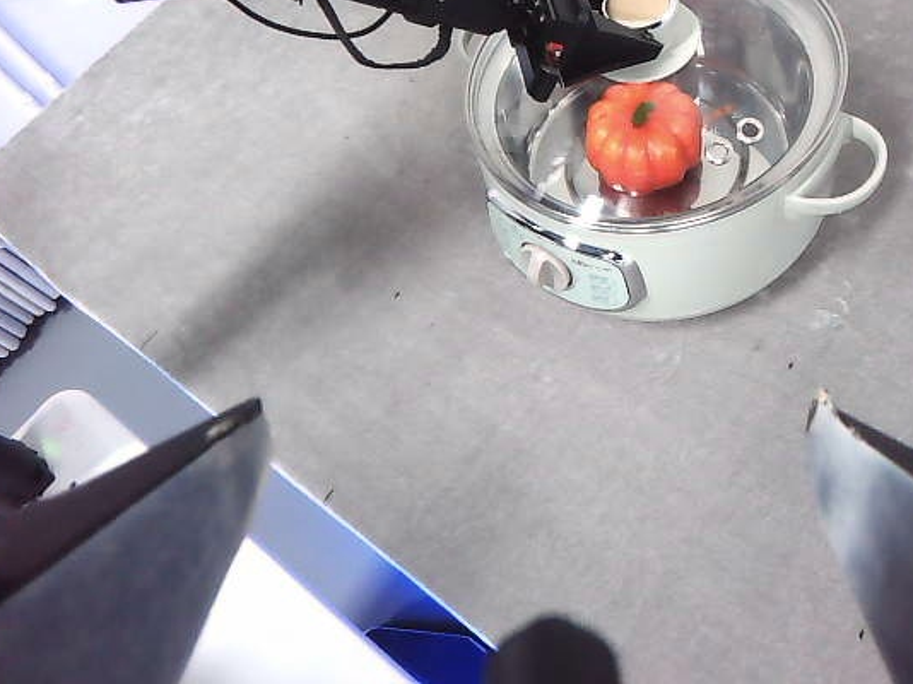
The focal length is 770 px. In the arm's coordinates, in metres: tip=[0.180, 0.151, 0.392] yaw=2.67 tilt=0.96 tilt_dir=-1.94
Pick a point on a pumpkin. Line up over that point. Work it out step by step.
Pumpkin: pixel (643, 135)
Spot straight below the gripper: (630, 676)
Offset right in the image: about 0.032 m
Offset up in the image: about 0.299 m
Image right, in the arm's axes = (cos(yaw), sin(yaw)) = (cos(2.67), sin(2.67)) = (-0.891, 0.454)
Image up, in the arm's axes = (-sin(yaw), cos(yaw)) = (-0.454, -0.891)
Move = offset right * image right + offset up * image up = 0.032 * (-0.891, 0.454) + 0.299 * (-0.454, -0.891) = (-0.164, -0.252) m
Target = tip + move = (0.180, 0.151) + (-0.164, -0.252) = (0.016, -0.101) m
Distance to move = sqrt((-0.164)^2 + (-0.252)^2) = 0.301 m
Lined up before the move (within 0.02 m)? 0.301 >= 0.02, so no
